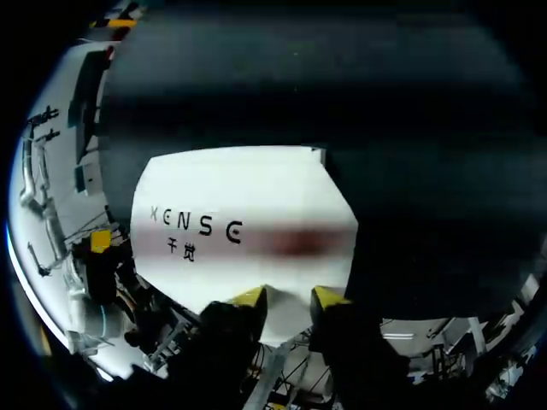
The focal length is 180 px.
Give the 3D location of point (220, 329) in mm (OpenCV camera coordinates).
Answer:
(-27, 46, 61)

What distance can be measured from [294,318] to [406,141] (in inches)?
6.33

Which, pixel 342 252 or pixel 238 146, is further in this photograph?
pixel 238 146

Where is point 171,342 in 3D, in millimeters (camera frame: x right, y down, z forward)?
(-2158, 2313, 2254)

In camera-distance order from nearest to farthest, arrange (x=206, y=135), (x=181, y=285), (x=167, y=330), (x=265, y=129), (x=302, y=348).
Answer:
(x=181, y=285) < (x=265, y=129) < (x=206, y=135) < (x=302, y=348) < (x=167, y=330)

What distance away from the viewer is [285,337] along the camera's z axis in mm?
107

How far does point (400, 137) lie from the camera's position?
114mm

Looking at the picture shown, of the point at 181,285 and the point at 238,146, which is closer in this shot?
the point at 181,285

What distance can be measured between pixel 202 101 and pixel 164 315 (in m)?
3.393

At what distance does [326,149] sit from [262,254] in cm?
9.9

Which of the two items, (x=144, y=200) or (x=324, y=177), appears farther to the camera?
(x=144, y=200)

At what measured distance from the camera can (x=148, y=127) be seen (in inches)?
7.85

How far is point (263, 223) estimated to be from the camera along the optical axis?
110 mm

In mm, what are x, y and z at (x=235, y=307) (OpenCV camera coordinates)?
(-24, 42, 76)

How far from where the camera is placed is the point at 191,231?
0.125 metres

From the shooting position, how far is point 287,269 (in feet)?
0.352

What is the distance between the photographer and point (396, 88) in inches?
3.82

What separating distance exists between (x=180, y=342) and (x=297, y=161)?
3.424 m

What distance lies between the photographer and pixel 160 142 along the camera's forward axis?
200mm

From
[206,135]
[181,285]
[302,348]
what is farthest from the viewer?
[302,348]

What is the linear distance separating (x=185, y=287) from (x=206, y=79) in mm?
221

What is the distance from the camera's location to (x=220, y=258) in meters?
0.118

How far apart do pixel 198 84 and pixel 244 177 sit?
156 millimetres
